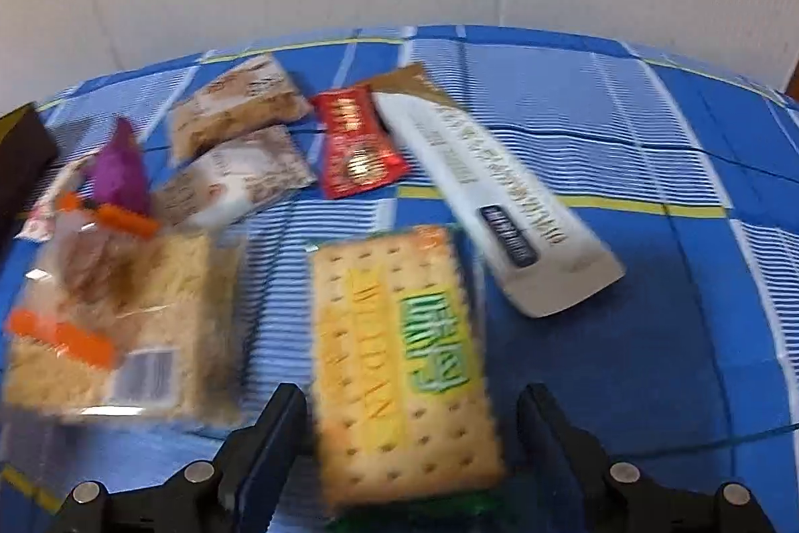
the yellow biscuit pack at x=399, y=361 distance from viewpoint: 0.11 m
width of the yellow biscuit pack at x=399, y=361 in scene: 0.05 m
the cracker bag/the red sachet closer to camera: the cracker bag
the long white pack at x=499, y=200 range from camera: 0.16 m
